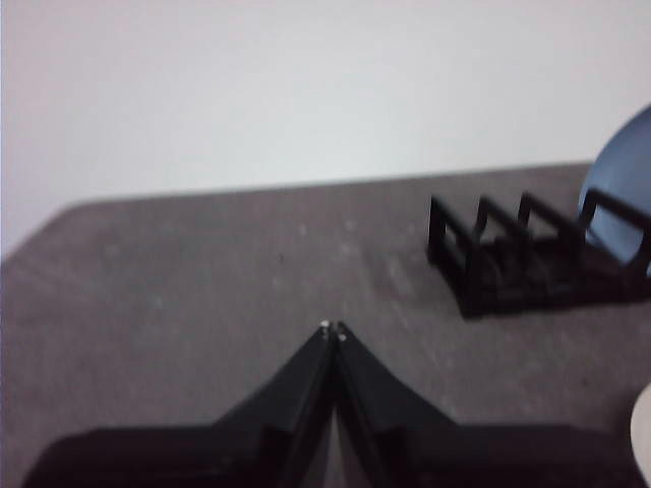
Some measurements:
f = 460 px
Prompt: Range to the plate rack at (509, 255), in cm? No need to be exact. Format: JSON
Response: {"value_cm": 47}

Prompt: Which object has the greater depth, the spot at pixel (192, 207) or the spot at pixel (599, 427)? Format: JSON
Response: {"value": "spot at pixel (192, 207)"}

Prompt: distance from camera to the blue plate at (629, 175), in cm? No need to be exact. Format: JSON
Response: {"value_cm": 51}

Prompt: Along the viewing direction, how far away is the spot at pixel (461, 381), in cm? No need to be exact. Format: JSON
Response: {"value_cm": 35}

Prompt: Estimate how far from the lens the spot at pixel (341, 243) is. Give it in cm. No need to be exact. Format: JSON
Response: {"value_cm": 57}

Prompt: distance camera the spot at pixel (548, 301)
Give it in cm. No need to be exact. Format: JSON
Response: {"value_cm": 42}

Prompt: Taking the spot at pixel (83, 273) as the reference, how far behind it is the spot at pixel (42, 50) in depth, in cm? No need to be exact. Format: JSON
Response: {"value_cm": 14}

